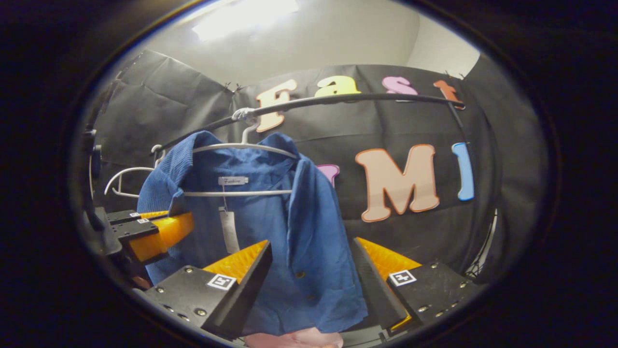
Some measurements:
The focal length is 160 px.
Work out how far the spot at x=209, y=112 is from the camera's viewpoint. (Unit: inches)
approximately 26.1 in
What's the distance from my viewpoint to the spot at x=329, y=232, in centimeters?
approximately 26.3 cm
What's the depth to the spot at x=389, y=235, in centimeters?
approximately 47.8 cm
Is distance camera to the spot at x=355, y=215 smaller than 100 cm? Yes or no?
yes
